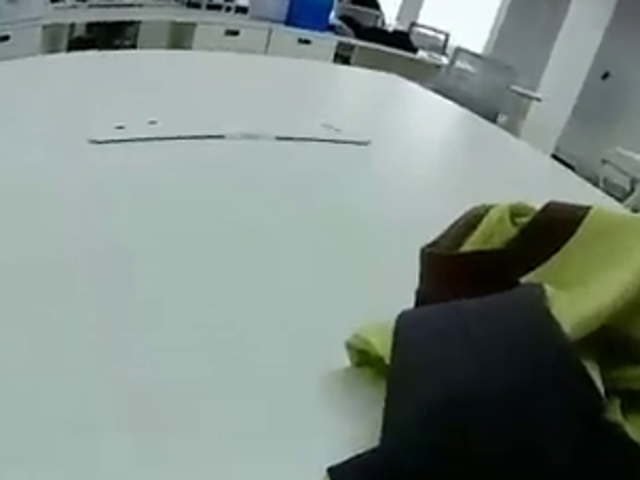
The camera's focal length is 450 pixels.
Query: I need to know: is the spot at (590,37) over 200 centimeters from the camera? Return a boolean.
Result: true
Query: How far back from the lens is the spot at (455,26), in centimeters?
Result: 515.9 centimeters.
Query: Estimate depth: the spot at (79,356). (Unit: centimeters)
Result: 15.8 centimeters from the camera.
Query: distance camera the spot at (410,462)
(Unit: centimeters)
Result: Roughly 11.7 centimeters from the viewpoint.
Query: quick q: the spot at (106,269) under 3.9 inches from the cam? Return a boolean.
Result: false
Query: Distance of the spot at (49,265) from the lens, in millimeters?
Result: 203 millimeters from the camera.
